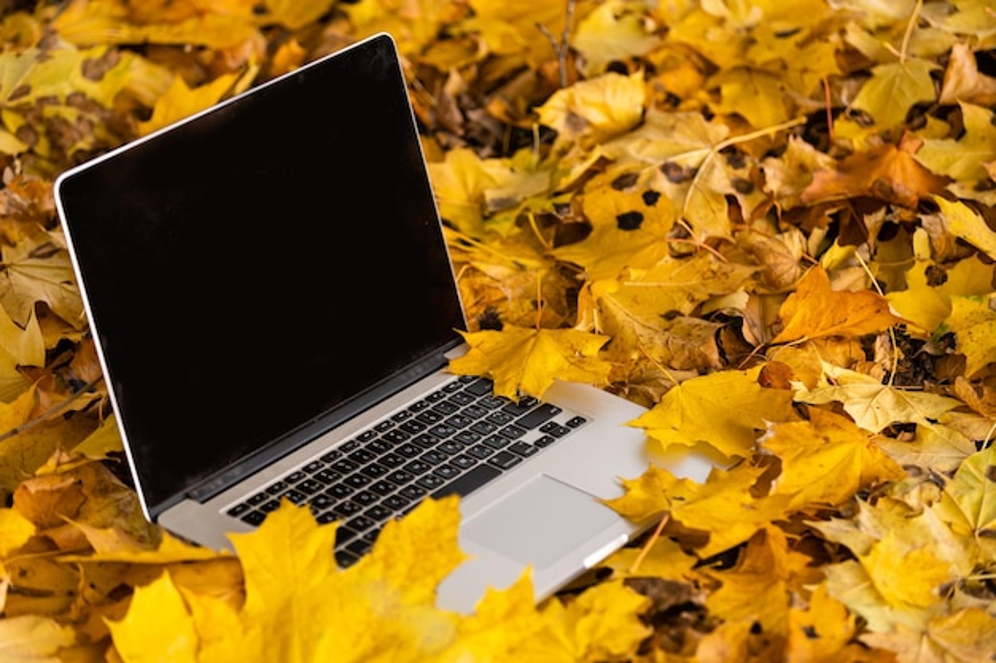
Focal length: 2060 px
Q: How far off is the laptop hinge seen at (x=317, y=426) from the laptop keyboard seen at (x=412, y=460)?
a) 0.4 ft
b) 0.2 ft
c) 0.1 ft
d) 0.6 ft
A: b) 0.2 ft
Q: Estimate the distance from the camera to the laptop seen at (x=323, y=339).
a) 1.1 ft
b) 4.1 ft
c) 2.7 ft
d) 1.7 ft
A: b) 4.1 ft
Q: Looking at this photo, what's the depth of the maple leaf seen at (x=704, y=504)?
a) 1.7 ft
b) 1.1 ft
c) 2.5 ft
d) 3.8 ft
A: d) 3.8 ft
Q: Point (x=791, y=121) is it farther from camera than the keyboard key seen at (x=468, y=482)?
a) No
b) Yes
A: b) Yes
